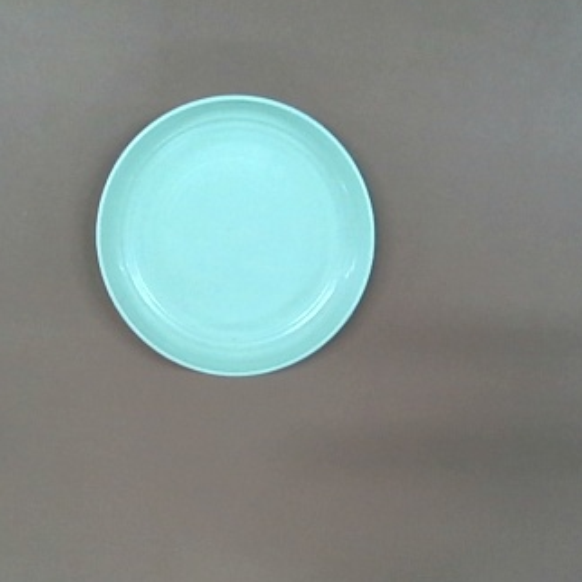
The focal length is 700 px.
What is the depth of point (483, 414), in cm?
57.4
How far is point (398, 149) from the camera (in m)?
0.51
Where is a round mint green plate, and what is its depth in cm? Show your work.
Pixel: (235, 223)
Edges: (234, 96), (234, 375)
Size in pixels = 375 - 96 = 279 px
Actual size ≈ 19.7 cm
Distance = focal length * actual size / size in pixels = 700 * 19.7 / 279 = 49.4 cm
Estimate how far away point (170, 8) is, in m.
0.47
